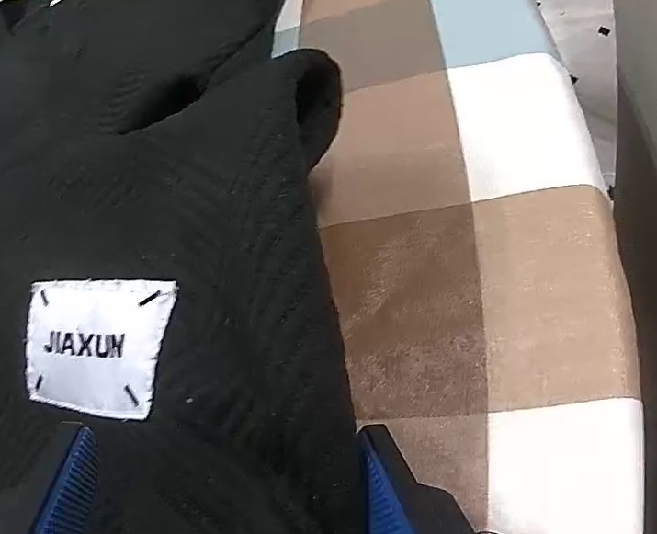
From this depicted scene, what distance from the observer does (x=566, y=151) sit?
0.544 feet

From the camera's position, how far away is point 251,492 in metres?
0.131

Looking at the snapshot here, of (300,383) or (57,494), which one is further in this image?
(300,383)

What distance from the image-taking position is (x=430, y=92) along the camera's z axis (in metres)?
0.204

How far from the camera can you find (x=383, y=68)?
0.224 m

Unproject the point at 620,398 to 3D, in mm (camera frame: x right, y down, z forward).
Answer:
(70, 29, 119)

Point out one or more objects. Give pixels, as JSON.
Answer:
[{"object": "white label", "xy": [103, 349]}]

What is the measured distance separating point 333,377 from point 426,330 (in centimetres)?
3.6

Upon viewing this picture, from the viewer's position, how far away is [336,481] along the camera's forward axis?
113 mm

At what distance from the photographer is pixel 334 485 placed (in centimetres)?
11.4

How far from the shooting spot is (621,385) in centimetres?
12.1

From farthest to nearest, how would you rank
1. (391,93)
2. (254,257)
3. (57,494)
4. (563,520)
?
(391,93), (254,257), (563,520), (57,494)

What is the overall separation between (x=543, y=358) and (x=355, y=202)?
0.082m

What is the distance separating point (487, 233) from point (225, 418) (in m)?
0.089

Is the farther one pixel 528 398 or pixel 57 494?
pixel 528 398

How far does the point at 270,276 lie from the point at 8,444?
0.115m

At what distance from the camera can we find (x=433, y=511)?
0.288 feet

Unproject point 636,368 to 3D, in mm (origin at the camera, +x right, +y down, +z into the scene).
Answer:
(77, 23, 123)
